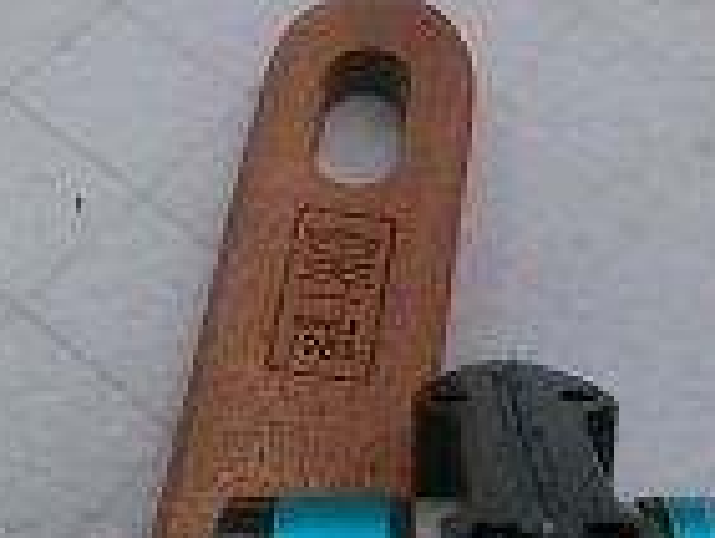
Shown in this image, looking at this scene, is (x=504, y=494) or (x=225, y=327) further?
(x=225, y=327)

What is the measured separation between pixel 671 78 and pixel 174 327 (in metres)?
0.071

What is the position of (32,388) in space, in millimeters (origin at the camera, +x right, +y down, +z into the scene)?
(-34, 13, 118)

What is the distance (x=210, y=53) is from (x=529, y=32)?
0.041m

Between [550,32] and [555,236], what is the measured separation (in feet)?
0.104

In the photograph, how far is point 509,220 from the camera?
13.1 cm

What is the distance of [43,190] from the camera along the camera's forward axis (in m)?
0.132

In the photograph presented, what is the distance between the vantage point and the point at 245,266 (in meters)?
0.117

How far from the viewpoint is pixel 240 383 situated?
0.109m

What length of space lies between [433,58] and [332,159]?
1.7cm

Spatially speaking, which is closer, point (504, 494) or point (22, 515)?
point (504, 494)

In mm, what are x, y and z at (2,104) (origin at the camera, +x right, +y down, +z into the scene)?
(-43, -20, 139)

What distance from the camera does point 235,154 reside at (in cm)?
13.5

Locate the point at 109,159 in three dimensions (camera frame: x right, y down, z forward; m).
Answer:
(-0.029, -0.013, 0.134)

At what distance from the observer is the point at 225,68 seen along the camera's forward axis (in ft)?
0.468

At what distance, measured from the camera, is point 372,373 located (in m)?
0.110

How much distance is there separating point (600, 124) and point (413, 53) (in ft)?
0.083

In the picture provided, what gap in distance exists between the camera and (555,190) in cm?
13.4

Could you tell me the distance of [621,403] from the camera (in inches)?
4.65
